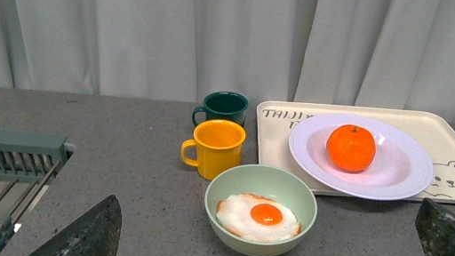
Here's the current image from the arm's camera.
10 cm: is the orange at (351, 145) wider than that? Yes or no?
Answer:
No
